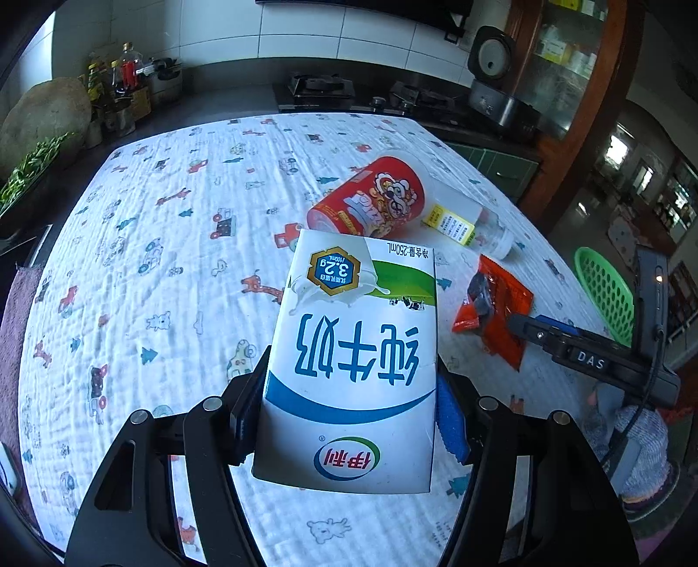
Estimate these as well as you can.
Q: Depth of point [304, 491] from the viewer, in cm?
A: Approx. 13.4 cm
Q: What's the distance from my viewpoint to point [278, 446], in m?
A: Approx. 0.075 m
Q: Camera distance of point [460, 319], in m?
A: Approx. 0.228 m
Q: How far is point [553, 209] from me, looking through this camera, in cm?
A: Approx. 101.3 cm
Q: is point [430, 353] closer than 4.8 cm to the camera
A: No
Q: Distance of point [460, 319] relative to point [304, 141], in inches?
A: Approx. 15.4 in
